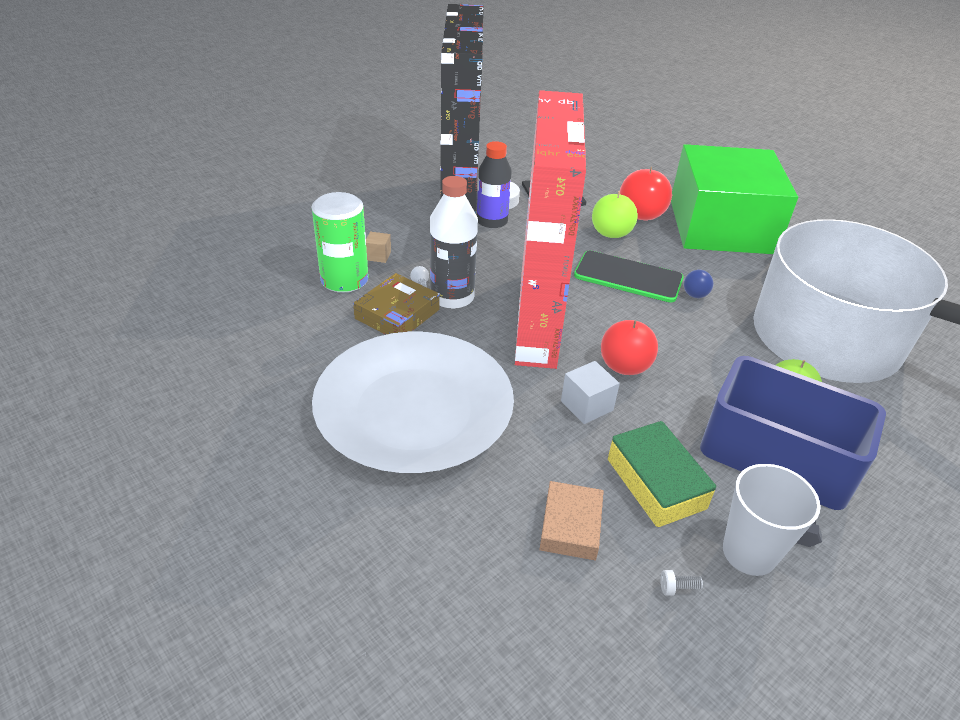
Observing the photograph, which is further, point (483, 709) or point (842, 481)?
point (842, 481)

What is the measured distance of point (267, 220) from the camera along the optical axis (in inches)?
45.39

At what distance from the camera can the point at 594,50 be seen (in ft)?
5.826

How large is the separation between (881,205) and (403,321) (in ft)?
2.864

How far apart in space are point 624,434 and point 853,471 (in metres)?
0.225

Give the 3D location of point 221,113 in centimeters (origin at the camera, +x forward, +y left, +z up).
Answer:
(143.2, 49.7, 47.4)

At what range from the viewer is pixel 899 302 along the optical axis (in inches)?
39.15

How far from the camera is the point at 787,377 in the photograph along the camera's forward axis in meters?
0.820

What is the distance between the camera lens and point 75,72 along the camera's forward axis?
155.1cm

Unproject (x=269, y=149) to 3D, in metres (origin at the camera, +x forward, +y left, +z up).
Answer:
(1.329, 0.375, 0.375)

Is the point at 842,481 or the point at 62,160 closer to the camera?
the point at 842,481

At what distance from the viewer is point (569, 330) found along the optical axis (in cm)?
98.2

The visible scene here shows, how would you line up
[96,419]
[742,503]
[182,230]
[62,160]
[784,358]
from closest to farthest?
[742,503], [96,419], [784,358], [182,230], [62,160]

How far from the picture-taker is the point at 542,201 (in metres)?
0.772

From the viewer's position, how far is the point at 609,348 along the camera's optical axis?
89.1 centimetres

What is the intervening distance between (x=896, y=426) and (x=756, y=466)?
289 mm

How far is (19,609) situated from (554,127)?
0.698 m
